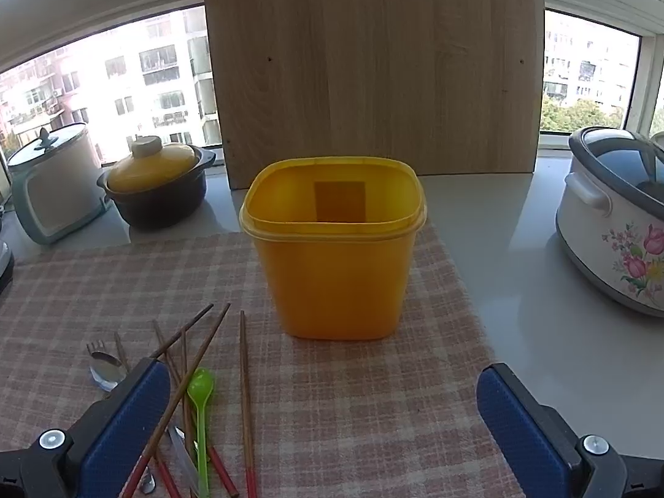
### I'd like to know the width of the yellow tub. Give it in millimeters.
Approx. 119 millimeters

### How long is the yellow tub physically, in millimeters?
Approx. 170 millimeters

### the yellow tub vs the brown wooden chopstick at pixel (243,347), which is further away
The brown wooden chopstick

